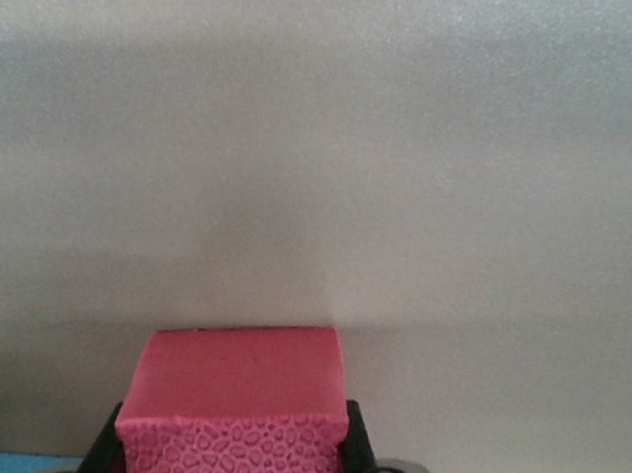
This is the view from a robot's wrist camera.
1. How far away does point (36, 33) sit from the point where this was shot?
Around 15.5 cm.
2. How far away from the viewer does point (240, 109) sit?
Around 16.4 cm.
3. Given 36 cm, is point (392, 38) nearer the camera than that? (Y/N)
Y.
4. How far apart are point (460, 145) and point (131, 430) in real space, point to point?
Around 11.6 cm.
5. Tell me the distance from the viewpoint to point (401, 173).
Around 17.2 cm.
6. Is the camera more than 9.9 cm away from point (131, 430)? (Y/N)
Y.
